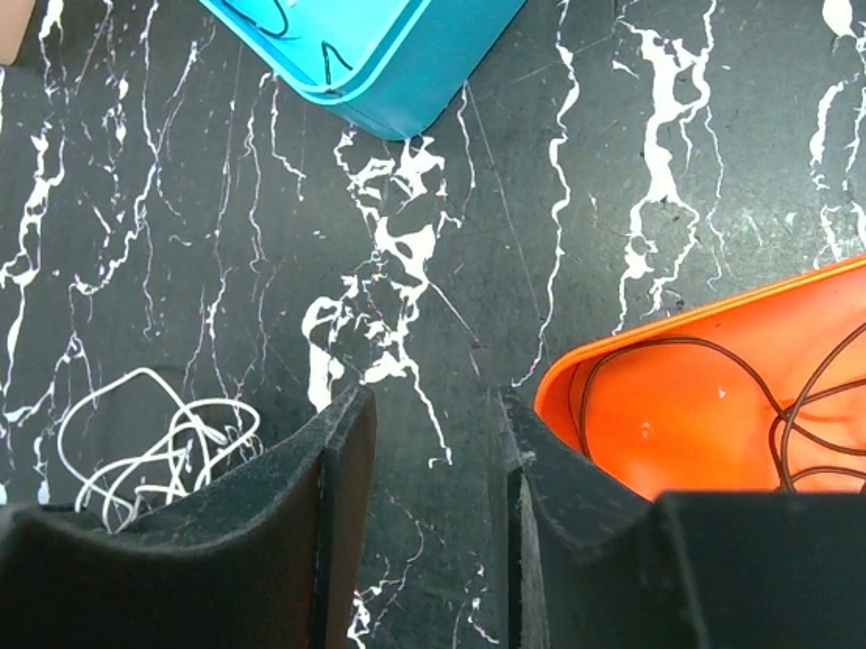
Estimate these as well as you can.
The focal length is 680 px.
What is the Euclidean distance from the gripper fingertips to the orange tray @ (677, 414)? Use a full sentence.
From the fingertips, the distance to the orange tray @ (677, 414) comes to 12.5 centimetres.
